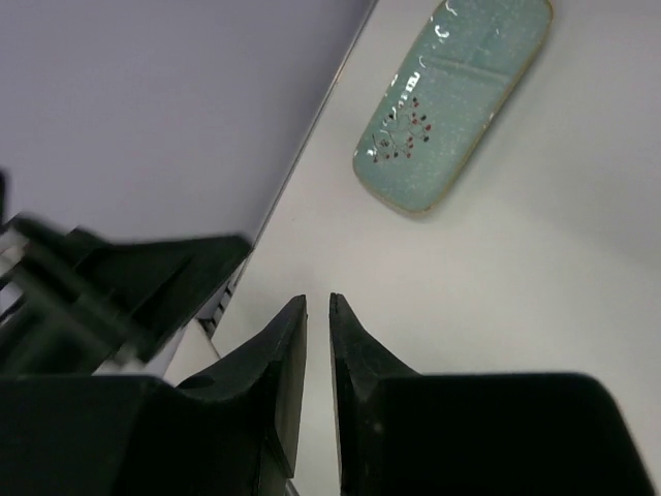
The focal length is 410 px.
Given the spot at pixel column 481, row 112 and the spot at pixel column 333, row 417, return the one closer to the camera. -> The spot at pixel column 481, row 112.
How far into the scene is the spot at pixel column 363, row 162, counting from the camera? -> 45 centimeters.
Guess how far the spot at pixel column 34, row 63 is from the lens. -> 41 centimeters.
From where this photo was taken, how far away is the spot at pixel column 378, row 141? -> 44 centimeters.
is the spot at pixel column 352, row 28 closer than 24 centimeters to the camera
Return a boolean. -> False
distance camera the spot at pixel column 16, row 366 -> 21 centimeters.
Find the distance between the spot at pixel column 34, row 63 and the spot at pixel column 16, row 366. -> 34 centimeters.
